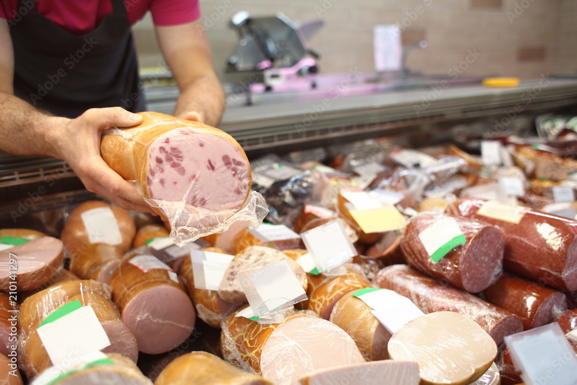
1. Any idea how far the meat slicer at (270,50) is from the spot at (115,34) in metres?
0.851 metres
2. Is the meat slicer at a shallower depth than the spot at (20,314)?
no
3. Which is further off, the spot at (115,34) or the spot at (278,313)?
the spot at (115,34)
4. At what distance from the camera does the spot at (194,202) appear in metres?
0.788 metres
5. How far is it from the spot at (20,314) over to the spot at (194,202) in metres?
0.367 metres
